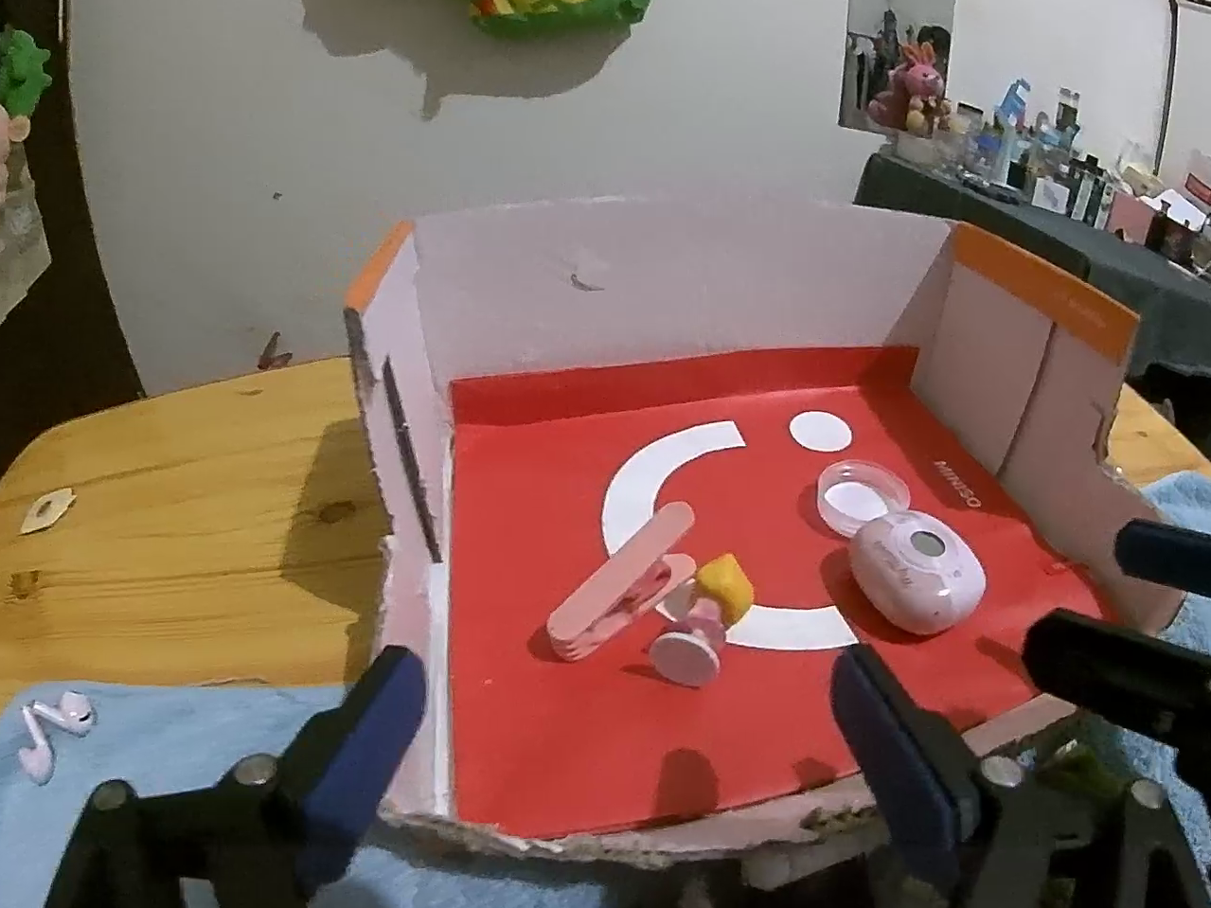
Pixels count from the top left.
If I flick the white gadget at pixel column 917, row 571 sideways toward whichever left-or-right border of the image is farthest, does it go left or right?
Left
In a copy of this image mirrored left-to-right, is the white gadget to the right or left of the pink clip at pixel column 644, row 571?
Left
